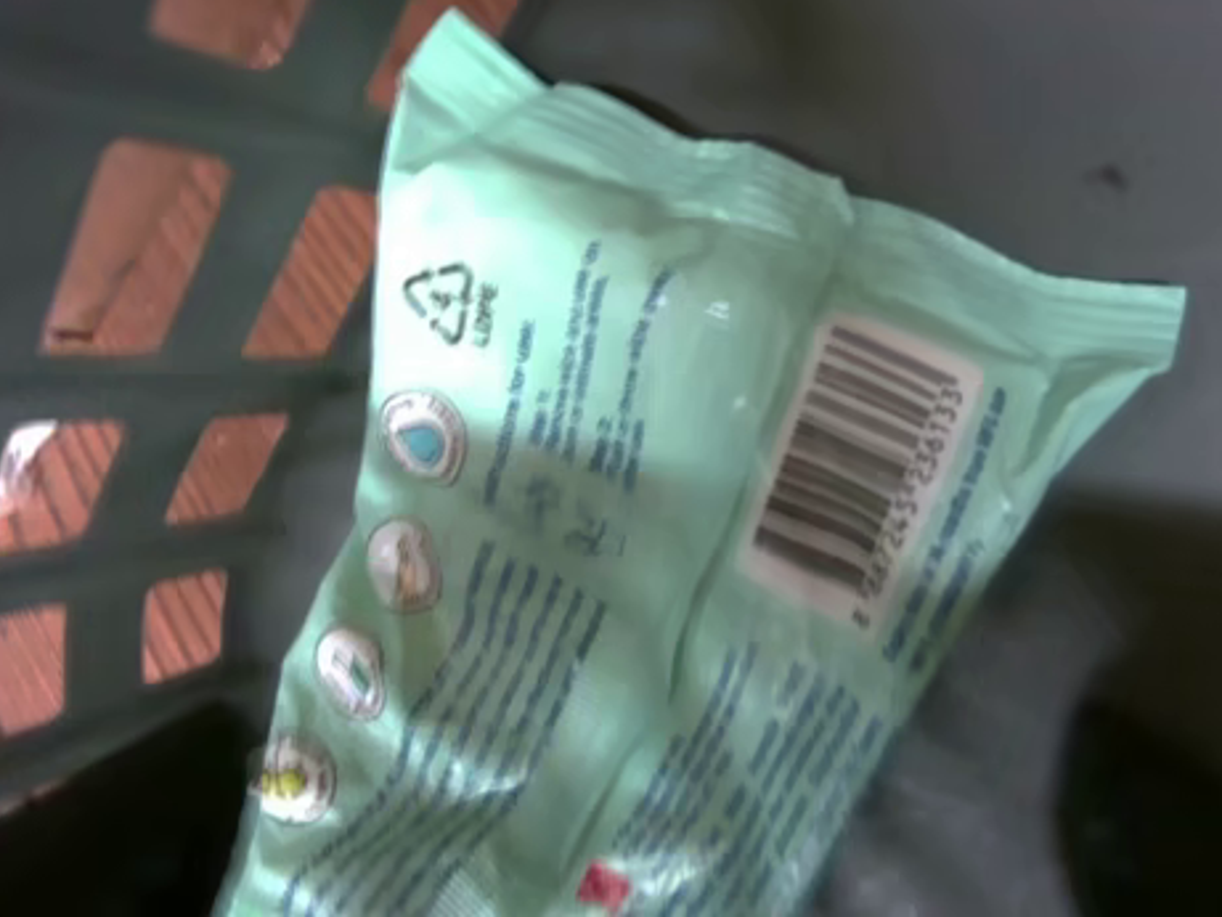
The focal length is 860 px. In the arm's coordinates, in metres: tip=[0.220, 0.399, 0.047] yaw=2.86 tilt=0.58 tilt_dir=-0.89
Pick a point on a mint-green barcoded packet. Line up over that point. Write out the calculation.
Mint-green barcoded packet: at (740, 401)
Spot straight below the gripper: (646, 741)
Gap right in the picture: about 0.010 m
Gap up in the picture: about 0.039 m
Picture right, in the arm's axes = (cos(yaw), sin(yaw)) = (cos(2.86), sin(2.86)) = (-0.961, 0.278)
Picture up, in the arm's axes = (-sin(yaw), cos(yaw)) = (-0.278, -0.961)
Move = gap right * picture right + gap up * picture up = 0.010 * (-0.961, 0.278) + 0.039 * (-0.278, -0.961) = (-0.020, -0.035) m
Target = tip + move = (0.220, 0.399) + (-0.020, -0.035) = (0.200, 0.364) m
Length of the move = sqrt((-0.020)^2 + (-0.035)^2) = 0.040 m
Lined up before the move (within 0.02 m)? 0.040 >= 0.02, so no
